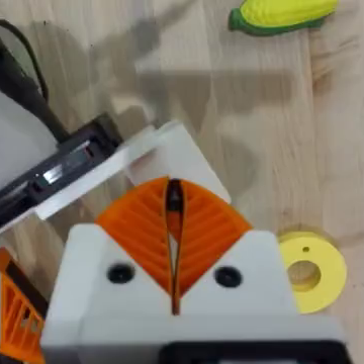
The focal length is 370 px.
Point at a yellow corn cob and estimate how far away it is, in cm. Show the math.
Pixel: (279, 15)
Edges: (228, 18), (324, 18)
Apparent size = 324 − 228 = 96 px
Real size ≈ 8.2 cm
Depth = focal length × real size / apparent size = 370 × 8.2 / 96 = 31.6 cm
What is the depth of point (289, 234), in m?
0.383
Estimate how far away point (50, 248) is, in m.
0.402
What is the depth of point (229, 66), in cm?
34.9
